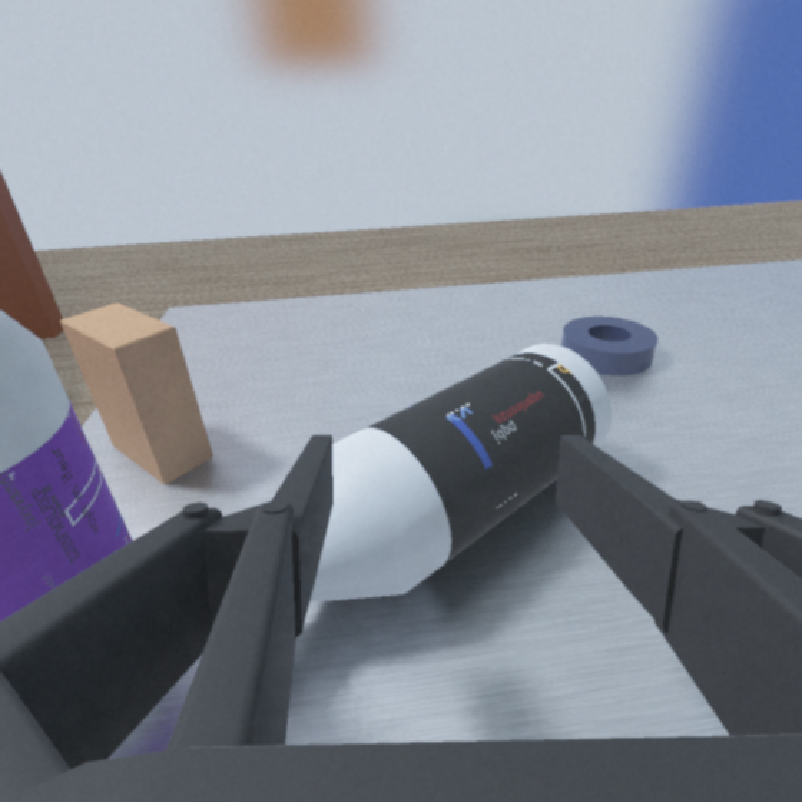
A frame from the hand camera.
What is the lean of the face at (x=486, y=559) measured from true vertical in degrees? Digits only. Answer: 90
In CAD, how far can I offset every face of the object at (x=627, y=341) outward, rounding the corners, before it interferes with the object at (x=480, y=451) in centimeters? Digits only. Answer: 10.2
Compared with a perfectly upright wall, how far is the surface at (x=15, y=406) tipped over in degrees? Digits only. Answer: 0
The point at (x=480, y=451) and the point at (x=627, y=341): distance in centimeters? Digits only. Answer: 23.2
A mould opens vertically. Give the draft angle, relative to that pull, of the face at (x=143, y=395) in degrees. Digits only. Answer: 0
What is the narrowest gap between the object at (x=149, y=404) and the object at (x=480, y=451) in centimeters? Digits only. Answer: 10.0
